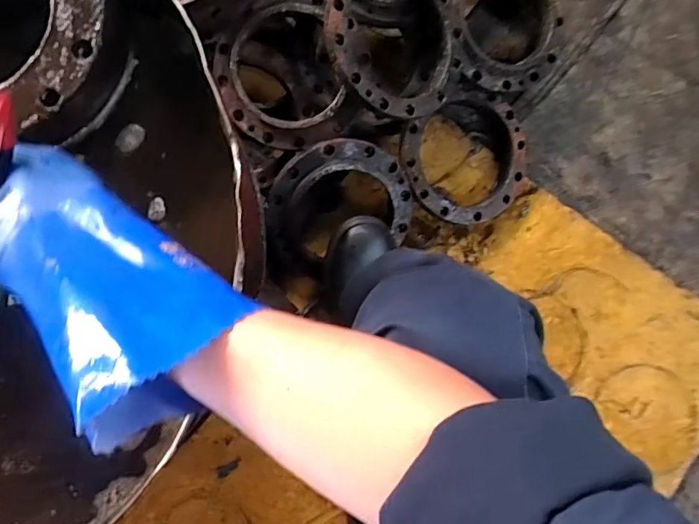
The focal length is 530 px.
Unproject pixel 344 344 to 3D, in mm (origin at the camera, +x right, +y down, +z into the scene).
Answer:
(-2, 39, 250)

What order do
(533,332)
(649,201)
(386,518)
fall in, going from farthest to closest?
(649,201)
(533,332)
(386,518)

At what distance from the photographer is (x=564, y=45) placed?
89.9 cm

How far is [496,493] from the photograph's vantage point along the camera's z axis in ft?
0.646

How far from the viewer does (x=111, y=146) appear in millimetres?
427

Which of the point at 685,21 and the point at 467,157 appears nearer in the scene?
the point at 467,157

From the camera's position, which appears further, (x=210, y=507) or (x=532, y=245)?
(x=532, y=245)

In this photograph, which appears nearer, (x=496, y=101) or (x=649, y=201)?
(x=496, y=101)

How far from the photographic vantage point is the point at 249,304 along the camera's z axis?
0.270 meters

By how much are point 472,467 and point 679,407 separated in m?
0.782

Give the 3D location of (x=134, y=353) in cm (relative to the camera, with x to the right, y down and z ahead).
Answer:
(-9.2, 3.9, 22.6)

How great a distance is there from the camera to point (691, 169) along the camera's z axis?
926 millimetres

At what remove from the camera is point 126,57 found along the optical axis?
0.429 meters

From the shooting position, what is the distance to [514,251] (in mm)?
825

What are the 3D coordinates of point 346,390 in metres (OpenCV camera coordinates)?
(-0.001, 0.058, 0.237)

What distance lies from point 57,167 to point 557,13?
0.742m

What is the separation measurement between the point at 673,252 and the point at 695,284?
0.077 meters

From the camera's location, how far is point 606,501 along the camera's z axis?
20.1cm

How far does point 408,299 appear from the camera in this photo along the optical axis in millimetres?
297

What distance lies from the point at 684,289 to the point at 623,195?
7.20 inches

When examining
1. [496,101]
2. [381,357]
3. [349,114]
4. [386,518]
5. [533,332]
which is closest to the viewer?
[386,518]

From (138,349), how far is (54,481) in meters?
0.251

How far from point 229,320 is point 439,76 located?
578 millimetres
